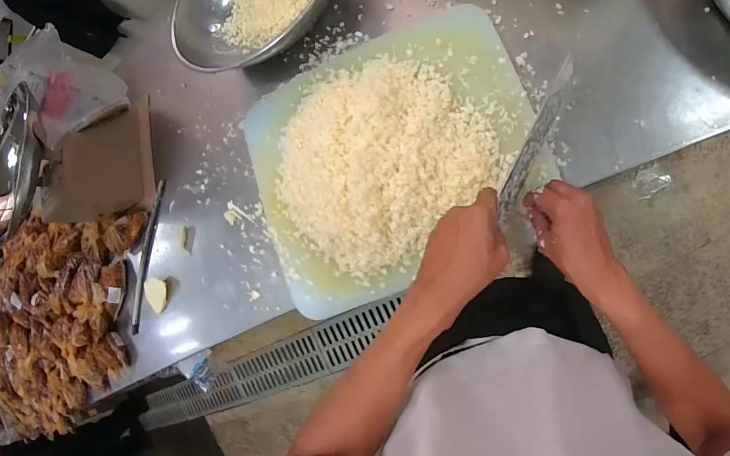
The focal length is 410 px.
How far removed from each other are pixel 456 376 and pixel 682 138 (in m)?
0.436

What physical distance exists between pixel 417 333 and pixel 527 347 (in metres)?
0.117

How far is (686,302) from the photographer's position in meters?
1.136

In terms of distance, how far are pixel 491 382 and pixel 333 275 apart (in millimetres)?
281

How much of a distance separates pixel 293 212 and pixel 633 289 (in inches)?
17.41

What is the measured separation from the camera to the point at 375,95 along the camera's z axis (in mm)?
476

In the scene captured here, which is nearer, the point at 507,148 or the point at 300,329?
the point at 507,148

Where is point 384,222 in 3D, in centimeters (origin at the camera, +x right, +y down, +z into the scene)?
(2.4, -0.7, 49.8)

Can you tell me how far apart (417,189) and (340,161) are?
10.2cm

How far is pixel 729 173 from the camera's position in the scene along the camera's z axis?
1.068 m

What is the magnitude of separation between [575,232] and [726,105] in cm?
35.7

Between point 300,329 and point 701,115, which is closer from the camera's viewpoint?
point 701,115

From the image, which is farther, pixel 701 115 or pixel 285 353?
pixel 285 353

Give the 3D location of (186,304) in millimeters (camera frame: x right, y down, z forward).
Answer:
(-339, 129, 693)

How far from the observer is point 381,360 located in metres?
0.355

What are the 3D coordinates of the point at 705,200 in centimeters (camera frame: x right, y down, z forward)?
(122.8, -14.0, 109.5)

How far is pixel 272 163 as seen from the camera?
0.580 meters

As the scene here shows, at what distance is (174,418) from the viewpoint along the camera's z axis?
6.714 feet

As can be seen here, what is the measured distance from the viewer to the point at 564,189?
395 millimetres

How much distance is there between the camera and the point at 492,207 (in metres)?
0.369

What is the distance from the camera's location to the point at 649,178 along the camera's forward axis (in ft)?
3.900
